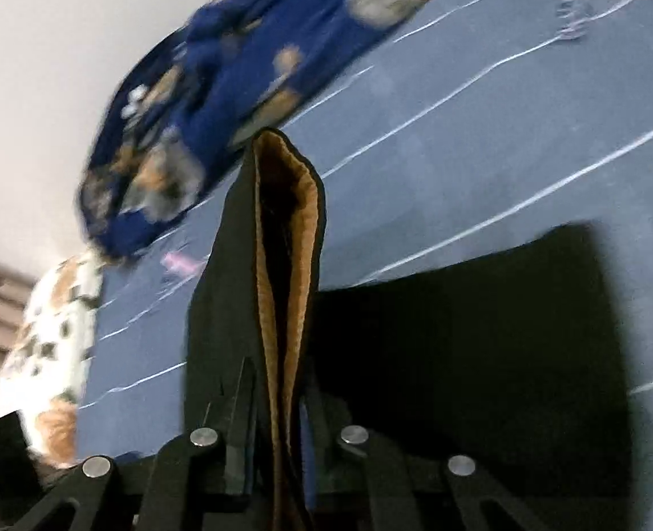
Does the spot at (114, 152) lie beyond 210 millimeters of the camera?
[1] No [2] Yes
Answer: [2] Yes
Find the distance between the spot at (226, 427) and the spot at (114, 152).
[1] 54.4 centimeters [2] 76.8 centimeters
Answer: [1] 54.4 centimeters
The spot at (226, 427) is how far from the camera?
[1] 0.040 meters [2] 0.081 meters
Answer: [2] 0.081 meters
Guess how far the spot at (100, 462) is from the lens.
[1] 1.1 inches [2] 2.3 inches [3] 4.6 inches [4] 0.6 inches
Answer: [2] 2.3 inches
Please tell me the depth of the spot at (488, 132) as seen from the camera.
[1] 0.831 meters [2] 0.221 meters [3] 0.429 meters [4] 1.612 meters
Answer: [2] 0.221 meters
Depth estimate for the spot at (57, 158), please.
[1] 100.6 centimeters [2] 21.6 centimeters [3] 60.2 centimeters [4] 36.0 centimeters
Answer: [3] 60.2 centimeters
